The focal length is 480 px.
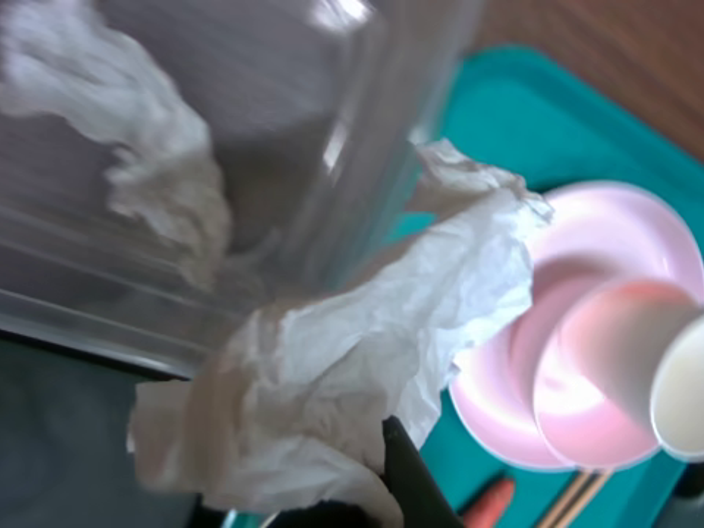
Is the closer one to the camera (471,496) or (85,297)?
(85,297)

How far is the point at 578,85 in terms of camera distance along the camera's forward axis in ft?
0.868

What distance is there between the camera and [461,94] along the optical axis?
0.262 meters

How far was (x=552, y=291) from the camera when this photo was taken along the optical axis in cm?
28.4

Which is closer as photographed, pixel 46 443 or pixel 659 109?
pixel 46 443

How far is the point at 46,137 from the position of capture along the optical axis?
0.229 meters

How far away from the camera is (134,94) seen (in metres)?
0.213

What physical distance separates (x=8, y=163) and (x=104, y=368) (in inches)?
4.37

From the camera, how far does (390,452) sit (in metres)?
0.074

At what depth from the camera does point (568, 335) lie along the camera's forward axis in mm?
269

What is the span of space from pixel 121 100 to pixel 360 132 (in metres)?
0.115

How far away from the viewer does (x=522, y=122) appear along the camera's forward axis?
27.3 cm

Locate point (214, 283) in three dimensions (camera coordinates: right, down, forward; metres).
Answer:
(-0.073, 0.011, 0.258)

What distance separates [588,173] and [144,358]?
11.01 inches

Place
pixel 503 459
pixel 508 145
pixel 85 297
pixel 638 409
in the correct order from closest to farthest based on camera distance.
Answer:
1. pixel 638 409
2. pixel 85 297
3. pixel 508 145
4. pixel 503 459

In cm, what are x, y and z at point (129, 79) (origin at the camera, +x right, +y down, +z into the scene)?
(-9.7, -8.1, 21.1)

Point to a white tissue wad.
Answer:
[342, 352]

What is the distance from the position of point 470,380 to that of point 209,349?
0.516ft
